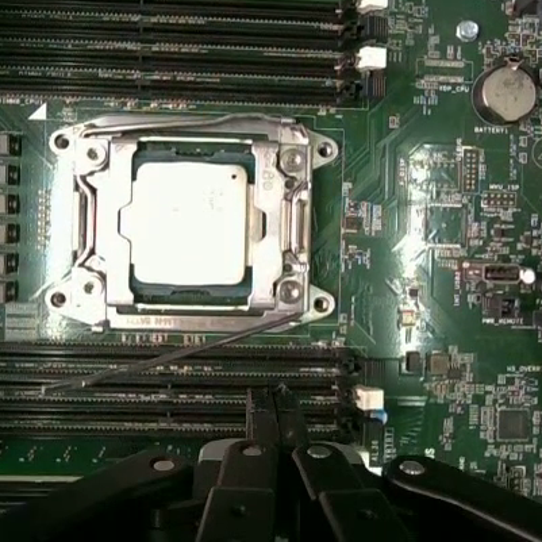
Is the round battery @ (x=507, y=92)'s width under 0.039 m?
yes
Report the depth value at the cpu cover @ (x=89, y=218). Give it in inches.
7.3
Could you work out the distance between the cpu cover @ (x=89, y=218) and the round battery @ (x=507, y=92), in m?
0.156
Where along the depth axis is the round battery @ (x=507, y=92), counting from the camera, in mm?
192
